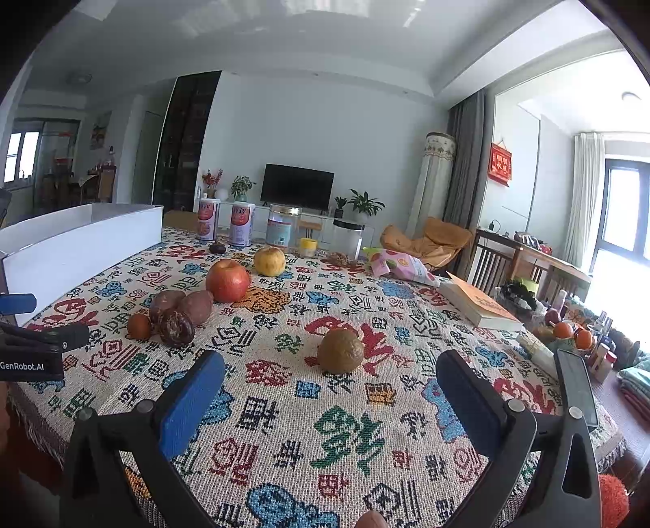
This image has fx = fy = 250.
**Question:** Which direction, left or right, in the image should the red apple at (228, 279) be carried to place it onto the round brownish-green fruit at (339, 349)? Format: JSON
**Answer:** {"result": "right"}

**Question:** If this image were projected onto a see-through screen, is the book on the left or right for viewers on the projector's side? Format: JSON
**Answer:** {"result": "right"}

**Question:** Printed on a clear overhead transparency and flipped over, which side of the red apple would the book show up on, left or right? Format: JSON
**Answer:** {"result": "left"}

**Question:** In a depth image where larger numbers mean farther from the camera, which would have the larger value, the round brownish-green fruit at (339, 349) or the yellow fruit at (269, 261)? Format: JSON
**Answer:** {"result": "the yellow fruit"}

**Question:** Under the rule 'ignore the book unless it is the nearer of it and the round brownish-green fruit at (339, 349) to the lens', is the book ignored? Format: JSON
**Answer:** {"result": "yes"}

